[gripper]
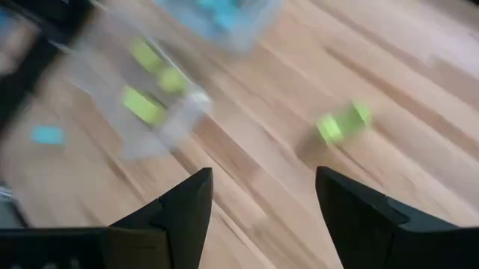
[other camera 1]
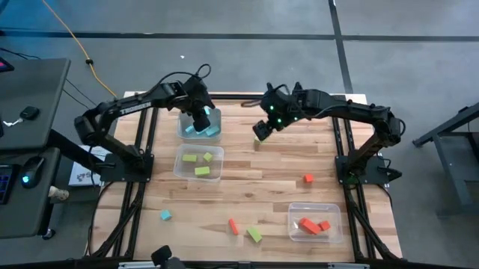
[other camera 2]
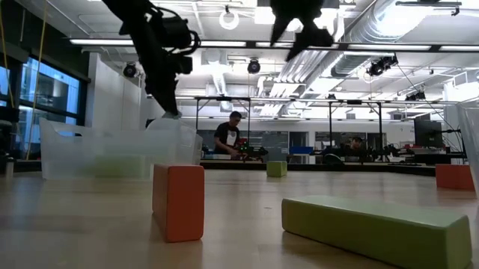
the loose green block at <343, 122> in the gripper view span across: 0.036 m
